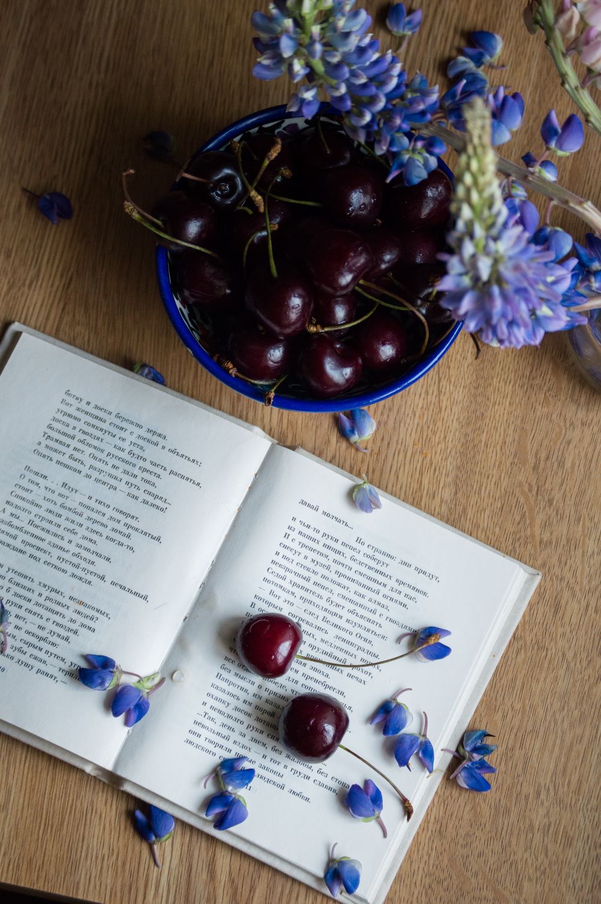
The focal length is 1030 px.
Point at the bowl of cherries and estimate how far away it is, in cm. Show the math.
Position in the image: (303, 264)
Edge pixels: (192, 158), (422, 375)
Apparent size = √((422 - 192)² + (375 - 158)²) = 316 px
Physical size ≈ 12.0 cm
Distance from the camera = focal length × physical size / apparent size = 1030 × 12.0 / 316 = 39.1 cm
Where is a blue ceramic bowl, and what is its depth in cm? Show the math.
Position in the image: (240, 384)
Edge pixels: (195, 156), (349, 406)
Apparent size = √((349 - 195)² + (406 - 156)²) = 294 px
Physical size ≈ 11.4 cm
Distance from the camera = focal length × physical size / apparent size = 1030 × 11.4 / 294 = 39.9 cm
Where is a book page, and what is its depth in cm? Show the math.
Position in the image: (340, 624)
Edge pixels: (228, 837), (401, 504)
Apparent size = √((401 - 228)² + (837 - 504)²) = 375 px
Physical size ≈ 16.6 cm
Distance from the camera = focal length × physical size / apparent size = 1030 × 16.6 / 375 = 45.6 cm
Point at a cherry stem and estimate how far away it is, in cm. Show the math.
Position in the image: (163, 234)
Edge pixels: (123, 208), (220, 259)
Apparent size = √((220 - 123)² + (259 - 208)²) = 110 px
Physical size ≈ 4.1 cm
Distance from the camera = focal length × physical size / apparent size = 1030 × 4.1 / 110 = 38.4 cm
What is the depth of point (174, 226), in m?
0.381
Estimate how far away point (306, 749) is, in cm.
43.2
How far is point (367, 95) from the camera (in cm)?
33.6
